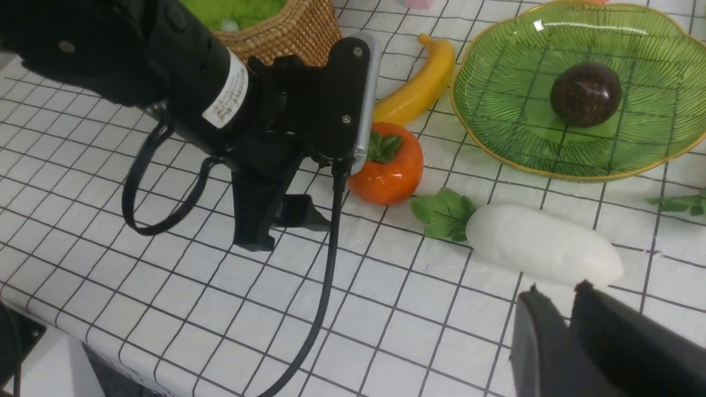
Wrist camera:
> I want to know how far the radish @ (543, 251) is from the camera. (Unit: inches) A rough figure will do.
I'd estimate 16 inches.
> depth check: the spot at (162, 343) vs the spot at (313, 68), which is farther
The more distant is the spot at (162, 343).
> What is the distance between the camera and the spot at (418, 241), in inches? A rough figure will do.
It's roughly 19 inches from the lens.
> Roughly how much farther back than the spot at (362, 377) is the spot at (475, 16), in inches? A rough figure will do.
9 inches.
> Depth of the spot at (363, 325) from the viewer, in inches? A rough figure will do.
Close to 18 inches.
> From this vantage point, how far off is the spot at (190, 359), in inches? A rough figure will do.
Looks like 19 inches.
